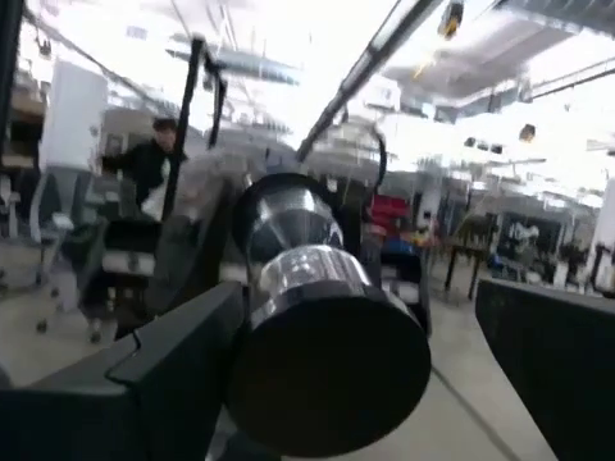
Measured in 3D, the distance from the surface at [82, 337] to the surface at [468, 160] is 4.41m.
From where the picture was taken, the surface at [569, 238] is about 4.63m away.
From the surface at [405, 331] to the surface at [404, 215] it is 4.82m.
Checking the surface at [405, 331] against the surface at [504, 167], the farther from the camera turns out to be the surface at [504, 167].
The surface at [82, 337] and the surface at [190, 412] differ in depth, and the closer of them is the surface at [190, 412].
